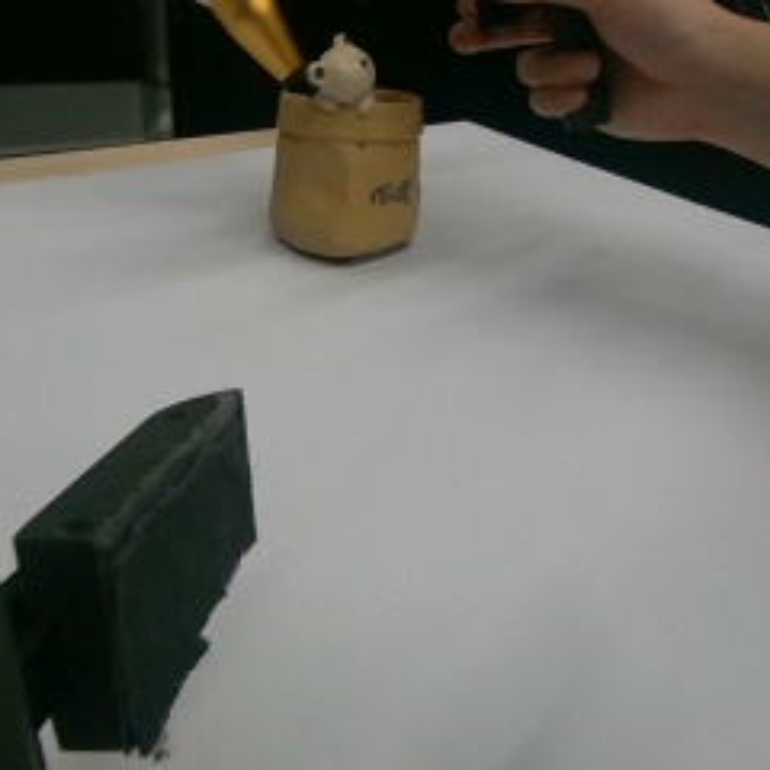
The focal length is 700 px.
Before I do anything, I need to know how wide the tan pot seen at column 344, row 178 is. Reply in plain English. To grasp the tan pot seen at column 344, row 178, the gripper must open about 2.9 inches.
